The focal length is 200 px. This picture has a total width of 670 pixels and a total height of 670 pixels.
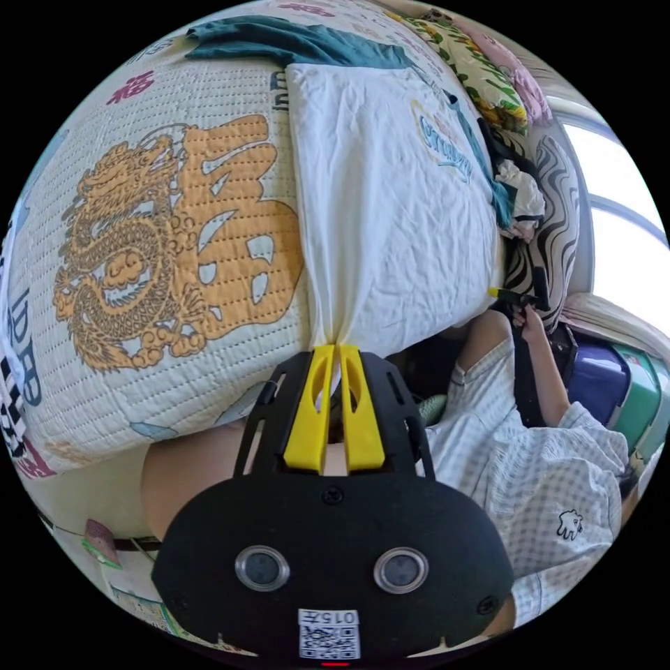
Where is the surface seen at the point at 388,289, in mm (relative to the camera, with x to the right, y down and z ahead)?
(50, -51, 184)

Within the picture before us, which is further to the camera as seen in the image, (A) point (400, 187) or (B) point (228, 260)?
(A) point (400, 187)

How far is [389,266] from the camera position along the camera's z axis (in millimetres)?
178

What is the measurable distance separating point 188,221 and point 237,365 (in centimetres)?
9.6

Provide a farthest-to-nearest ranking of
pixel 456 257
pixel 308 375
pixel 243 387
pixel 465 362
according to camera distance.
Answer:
pixel 465 362, pixel 456 257, pixel 243 387, pixel 308 375

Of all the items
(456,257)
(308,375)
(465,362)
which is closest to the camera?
(308,375)

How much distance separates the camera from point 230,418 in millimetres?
136

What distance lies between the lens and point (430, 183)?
0.181 m

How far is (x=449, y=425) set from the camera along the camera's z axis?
296 millimetres

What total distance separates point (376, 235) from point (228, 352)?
0.149 metres

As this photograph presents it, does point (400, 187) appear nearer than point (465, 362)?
Yes

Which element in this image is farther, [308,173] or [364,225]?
[364,225]

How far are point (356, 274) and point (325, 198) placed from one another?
0.063m

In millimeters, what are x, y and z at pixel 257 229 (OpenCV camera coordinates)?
(-50, -70, 106)

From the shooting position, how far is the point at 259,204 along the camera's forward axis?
0.102 m

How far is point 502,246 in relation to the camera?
1.528 feet

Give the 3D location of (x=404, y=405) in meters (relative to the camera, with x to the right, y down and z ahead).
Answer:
(0.029, 0.028, 0.080)

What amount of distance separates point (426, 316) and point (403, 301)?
6.1 centimetres

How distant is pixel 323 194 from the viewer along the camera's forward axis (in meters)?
0.118

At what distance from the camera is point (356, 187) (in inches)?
5.05

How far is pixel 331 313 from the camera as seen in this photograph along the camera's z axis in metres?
0.146

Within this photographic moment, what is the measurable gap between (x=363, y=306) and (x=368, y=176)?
0.115m

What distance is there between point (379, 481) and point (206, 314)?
118 mm
